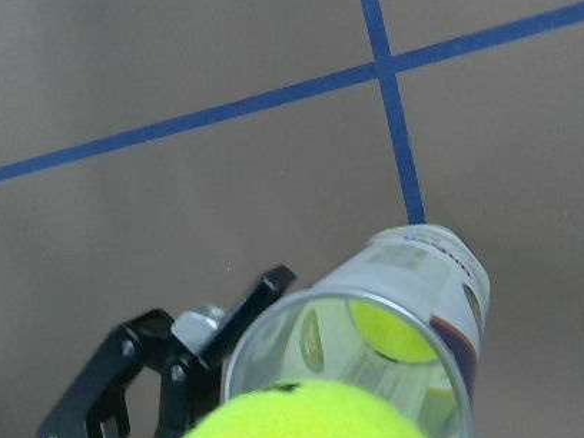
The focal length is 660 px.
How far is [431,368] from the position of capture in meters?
0.250

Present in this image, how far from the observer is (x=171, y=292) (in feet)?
1.446

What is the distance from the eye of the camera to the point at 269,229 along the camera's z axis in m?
0.415

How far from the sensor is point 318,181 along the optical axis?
1.323 feet

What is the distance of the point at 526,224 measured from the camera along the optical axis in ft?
1.220

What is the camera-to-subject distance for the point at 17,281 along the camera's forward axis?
478 mm

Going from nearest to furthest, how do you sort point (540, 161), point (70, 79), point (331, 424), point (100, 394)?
point (331, 424) < point (100, 394) < point (540, 161) < point (70, 79)

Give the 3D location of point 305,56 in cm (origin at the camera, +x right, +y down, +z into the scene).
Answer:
(0.8, -9.7, 39.8)

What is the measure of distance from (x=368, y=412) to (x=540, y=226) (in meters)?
0.269

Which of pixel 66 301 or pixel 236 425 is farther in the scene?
pixel 66 301

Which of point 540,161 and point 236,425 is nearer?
point 236,425

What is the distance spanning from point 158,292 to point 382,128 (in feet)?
0.607

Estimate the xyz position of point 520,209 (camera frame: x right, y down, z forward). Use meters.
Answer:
(0.125, -0.005, 0.372)

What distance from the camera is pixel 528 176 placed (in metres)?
0.369

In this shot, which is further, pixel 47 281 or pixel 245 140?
pixel 47 281

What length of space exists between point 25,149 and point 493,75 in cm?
31.7

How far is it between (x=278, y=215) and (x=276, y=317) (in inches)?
7.03

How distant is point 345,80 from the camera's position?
392 mm

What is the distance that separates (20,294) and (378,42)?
31.0cm

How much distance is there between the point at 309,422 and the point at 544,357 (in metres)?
0.286

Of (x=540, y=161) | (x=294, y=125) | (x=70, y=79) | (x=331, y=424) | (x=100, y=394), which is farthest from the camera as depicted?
(x=70, y=79)

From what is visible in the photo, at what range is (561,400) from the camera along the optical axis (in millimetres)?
376

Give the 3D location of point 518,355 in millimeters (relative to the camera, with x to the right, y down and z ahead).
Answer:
(127, 77, 380)
